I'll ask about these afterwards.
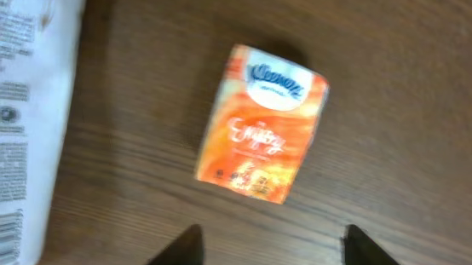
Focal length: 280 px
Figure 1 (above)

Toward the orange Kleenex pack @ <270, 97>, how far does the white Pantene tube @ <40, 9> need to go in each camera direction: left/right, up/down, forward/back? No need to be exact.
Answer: Right: 106 millimeters, down: 38 millimeters, forward: 17 millimeters.
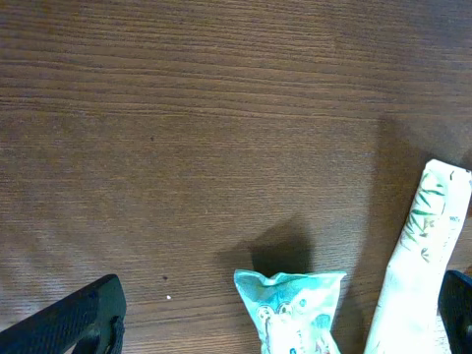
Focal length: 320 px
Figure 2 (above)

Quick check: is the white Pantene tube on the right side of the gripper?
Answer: Yes.
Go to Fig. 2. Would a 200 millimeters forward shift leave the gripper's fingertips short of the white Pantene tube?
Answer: No.
